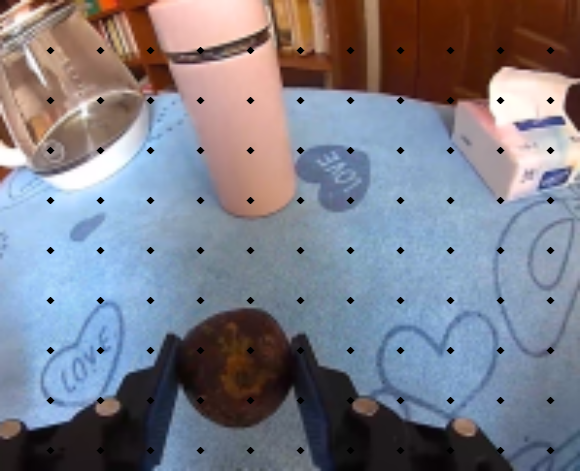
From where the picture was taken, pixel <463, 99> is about 923 mm away.
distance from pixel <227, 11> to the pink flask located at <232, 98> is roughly 52 mm
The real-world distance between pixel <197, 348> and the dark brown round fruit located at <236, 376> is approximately 16 mm.
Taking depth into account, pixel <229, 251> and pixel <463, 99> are 1026 mm apart.
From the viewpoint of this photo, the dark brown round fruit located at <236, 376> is 99 mm away.
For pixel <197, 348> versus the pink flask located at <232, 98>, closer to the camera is pixel <197, 348>.
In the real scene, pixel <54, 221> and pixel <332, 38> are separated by 837 mm, point to point.
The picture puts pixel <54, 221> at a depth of 269 mm.
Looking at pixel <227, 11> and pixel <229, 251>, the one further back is pixel <229, 251>.
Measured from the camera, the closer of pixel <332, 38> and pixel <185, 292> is pixel <185, 292>.
